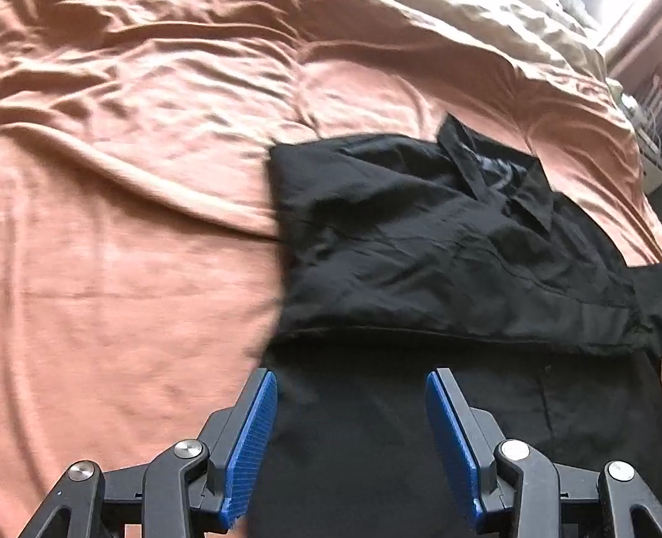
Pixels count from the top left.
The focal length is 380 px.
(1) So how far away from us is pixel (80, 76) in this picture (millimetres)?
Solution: 314
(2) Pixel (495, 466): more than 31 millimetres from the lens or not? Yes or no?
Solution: Yes
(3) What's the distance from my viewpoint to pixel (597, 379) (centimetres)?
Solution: 30.4
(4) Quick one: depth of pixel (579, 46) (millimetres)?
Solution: 735
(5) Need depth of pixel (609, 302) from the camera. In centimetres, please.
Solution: 35.9
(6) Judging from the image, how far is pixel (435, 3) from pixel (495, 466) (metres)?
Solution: 0.863
